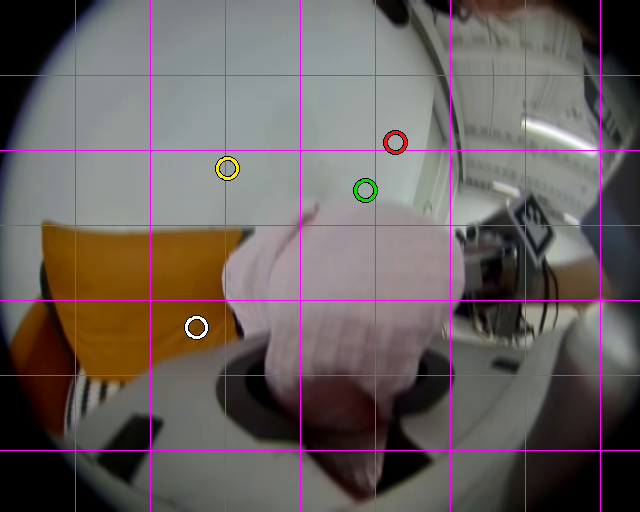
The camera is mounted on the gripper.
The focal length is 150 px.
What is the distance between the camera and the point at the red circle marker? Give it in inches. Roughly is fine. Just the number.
33
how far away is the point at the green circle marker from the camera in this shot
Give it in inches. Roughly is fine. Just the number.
33
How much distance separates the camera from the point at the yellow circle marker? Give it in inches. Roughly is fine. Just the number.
17
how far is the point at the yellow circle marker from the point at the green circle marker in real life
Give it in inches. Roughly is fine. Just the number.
28
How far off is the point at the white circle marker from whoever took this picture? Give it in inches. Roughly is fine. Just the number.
10
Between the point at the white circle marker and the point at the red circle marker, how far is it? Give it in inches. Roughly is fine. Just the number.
53
